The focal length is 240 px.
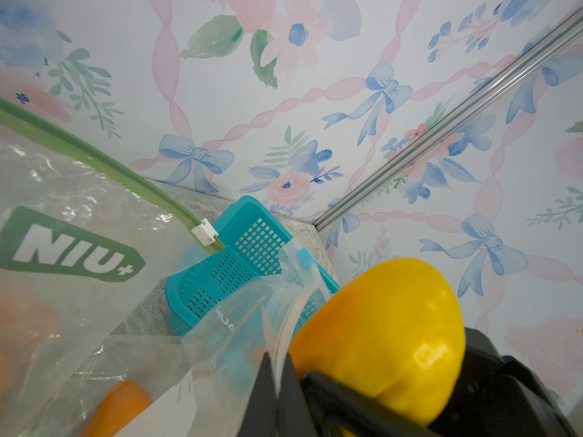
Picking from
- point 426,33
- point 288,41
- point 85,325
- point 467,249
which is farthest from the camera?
point 467,249

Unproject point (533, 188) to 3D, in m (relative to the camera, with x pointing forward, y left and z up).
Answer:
(0.560, -0.520, 0.060)

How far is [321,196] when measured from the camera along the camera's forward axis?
757 mm

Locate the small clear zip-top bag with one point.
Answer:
(228, 332)

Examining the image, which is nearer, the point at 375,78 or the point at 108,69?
the point at 108,69

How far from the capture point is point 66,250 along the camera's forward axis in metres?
0.114

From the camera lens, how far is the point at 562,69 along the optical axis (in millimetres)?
563

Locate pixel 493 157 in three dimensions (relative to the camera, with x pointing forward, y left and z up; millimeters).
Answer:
(612, -478, 134)

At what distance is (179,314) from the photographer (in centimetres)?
24.9

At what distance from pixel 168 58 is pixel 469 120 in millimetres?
696

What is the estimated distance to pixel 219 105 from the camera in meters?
0.410

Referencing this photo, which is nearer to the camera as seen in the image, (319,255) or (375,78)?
(375,78)

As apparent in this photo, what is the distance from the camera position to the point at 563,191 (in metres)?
0.531

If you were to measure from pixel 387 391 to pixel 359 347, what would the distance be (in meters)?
0.016

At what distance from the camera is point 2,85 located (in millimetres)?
275

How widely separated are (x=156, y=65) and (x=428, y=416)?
0.426 meters

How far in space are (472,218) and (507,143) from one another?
17.7 cm

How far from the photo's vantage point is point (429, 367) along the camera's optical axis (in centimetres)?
9.0
